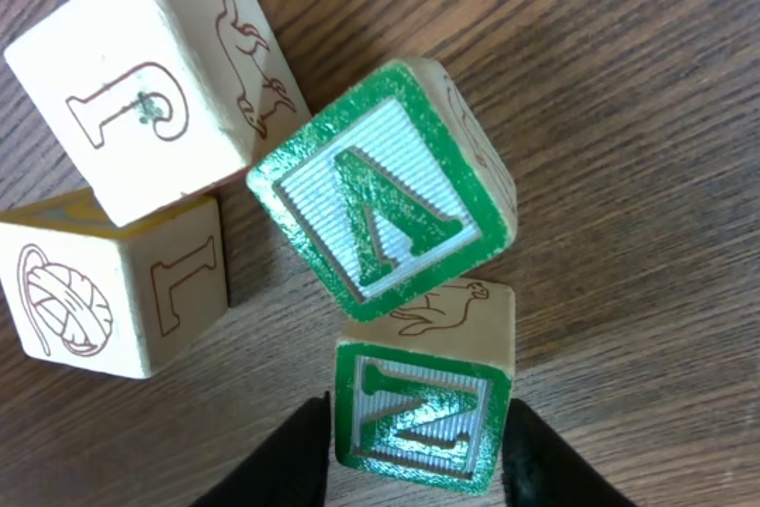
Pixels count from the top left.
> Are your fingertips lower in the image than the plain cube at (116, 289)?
yes
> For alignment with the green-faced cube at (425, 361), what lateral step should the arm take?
0.2 cm to the right
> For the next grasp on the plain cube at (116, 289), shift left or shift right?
left
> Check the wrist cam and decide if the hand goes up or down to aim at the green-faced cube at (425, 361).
up
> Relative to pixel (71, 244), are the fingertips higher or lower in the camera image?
lower
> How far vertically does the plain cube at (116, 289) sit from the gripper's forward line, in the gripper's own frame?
3.2 cm up
